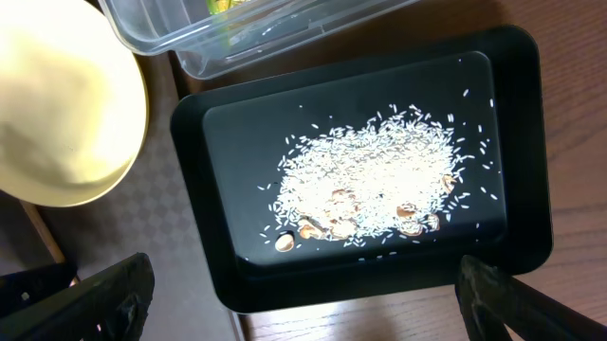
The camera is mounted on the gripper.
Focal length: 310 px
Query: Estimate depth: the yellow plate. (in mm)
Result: 275
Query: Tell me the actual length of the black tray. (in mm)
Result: 274
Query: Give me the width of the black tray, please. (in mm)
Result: 194
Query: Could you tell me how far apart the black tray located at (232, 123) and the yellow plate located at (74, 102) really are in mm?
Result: 147
